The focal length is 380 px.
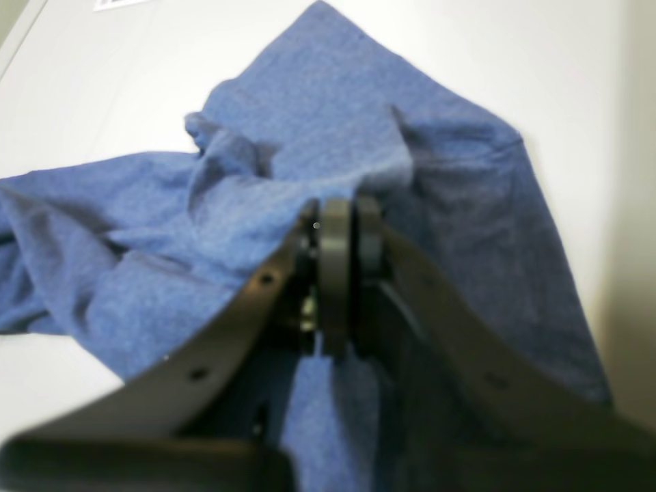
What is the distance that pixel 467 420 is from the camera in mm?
54

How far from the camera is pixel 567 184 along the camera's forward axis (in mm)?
190

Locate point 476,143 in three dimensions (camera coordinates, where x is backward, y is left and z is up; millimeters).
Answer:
(-189, -76, 52)

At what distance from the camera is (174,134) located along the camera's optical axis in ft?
1.052

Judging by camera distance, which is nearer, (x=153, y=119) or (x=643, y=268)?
(x=643, y=268)

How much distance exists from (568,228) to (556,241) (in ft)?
0.041

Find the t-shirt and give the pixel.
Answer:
[111,225]

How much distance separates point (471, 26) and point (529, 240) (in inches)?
6.24

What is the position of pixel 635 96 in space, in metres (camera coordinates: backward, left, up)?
(-0.190, -0.163, 0.080)

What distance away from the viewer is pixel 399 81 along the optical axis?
22.2 centimetres

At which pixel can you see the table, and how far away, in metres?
(76,82), 0.411 metres

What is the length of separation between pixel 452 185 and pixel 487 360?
13.3 centimetres

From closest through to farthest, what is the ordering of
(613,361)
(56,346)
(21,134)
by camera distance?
(613,361) → (56,346) → (21,134)

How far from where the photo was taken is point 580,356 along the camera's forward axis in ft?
0.530

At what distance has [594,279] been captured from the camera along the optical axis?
0.172 meters

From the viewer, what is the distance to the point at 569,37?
0.214 metres

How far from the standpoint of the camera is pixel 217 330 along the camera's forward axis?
0.235ft

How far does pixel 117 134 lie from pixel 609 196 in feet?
1.259

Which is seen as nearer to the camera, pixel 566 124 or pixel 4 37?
pixel 566 124
